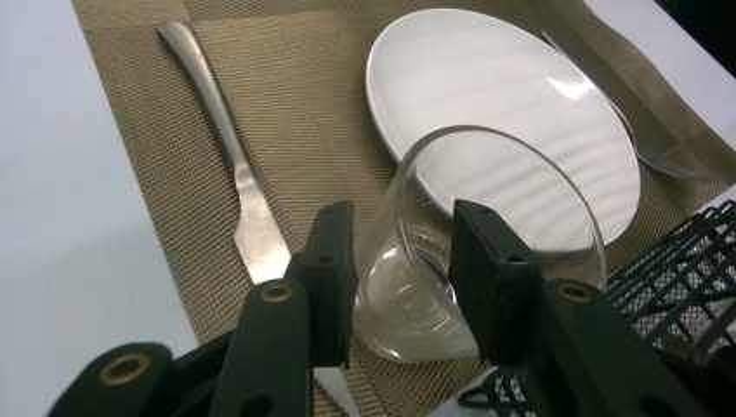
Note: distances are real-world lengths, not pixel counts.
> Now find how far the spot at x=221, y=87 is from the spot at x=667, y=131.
About 377 millimeters.
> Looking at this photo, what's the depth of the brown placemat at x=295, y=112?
About 218 millimeters.
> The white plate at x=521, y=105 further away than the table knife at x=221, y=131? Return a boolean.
True
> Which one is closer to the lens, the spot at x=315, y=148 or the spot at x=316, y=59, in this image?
The spot at x=315, y=148.
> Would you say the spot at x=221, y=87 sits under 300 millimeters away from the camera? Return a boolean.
True
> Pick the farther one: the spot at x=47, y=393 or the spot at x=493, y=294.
The spot at x=47, y=393.
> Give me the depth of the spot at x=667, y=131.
About 338 millimeters.
